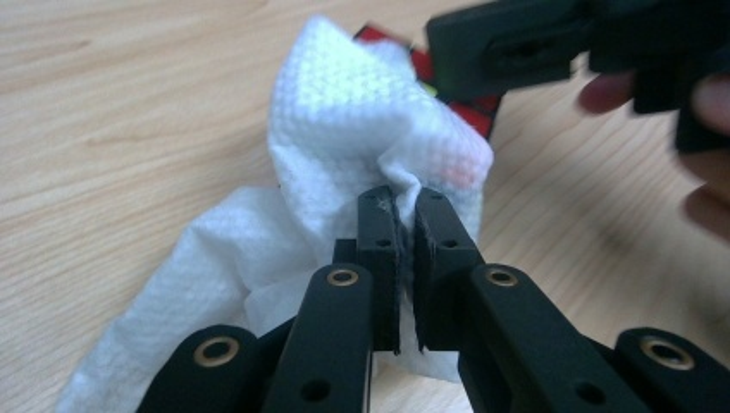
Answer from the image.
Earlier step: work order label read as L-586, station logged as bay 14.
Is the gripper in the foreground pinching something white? Yes, it is.
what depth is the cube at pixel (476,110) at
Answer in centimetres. 12.2
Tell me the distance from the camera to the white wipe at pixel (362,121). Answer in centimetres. 10.1
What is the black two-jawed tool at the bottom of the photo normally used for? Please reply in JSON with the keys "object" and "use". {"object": "gripper", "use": "grasping and holding objects"}
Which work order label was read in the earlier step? The work order label was read as L-586.
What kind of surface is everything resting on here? A light wood-grain surface
